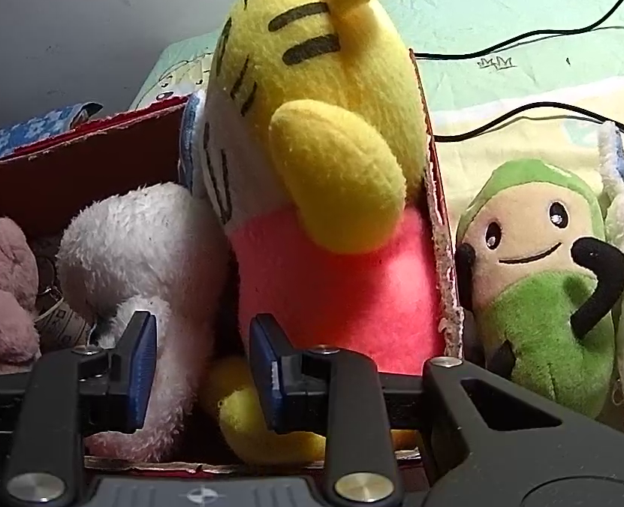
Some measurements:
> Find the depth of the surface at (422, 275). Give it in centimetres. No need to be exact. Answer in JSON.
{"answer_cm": 17}
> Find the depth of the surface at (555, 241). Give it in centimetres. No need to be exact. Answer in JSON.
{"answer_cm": 23}
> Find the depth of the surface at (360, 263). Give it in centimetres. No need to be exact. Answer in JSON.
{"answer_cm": 16}
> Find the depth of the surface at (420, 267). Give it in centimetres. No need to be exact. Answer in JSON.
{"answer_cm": 17}
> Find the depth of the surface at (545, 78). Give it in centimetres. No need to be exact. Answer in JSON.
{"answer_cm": 41}
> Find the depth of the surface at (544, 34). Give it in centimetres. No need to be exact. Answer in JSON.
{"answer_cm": 45}
